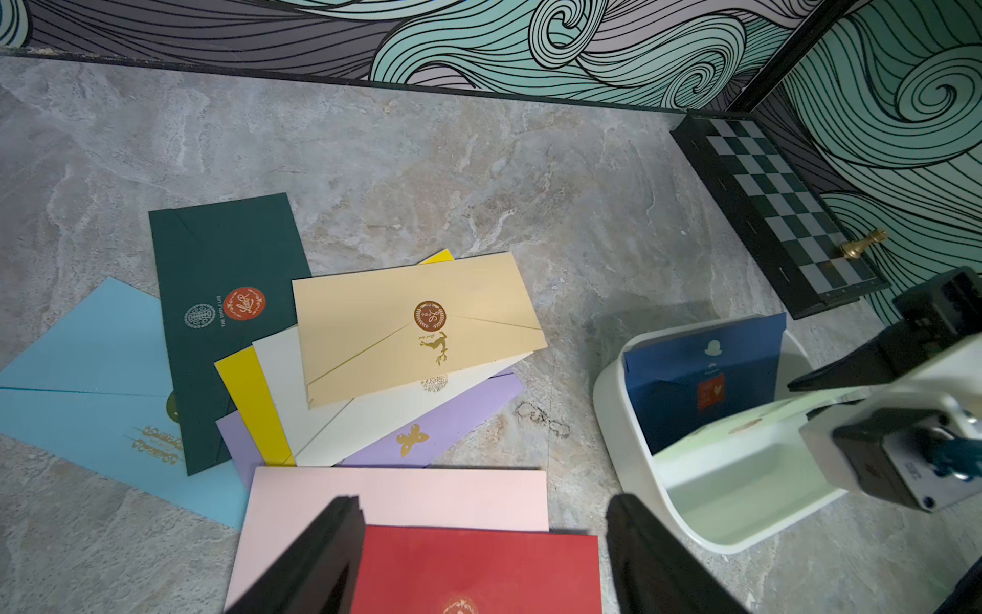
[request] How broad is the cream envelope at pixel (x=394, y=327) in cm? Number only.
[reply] 10.8
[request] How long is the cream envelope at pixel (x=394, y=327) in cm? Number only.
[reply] 22.0
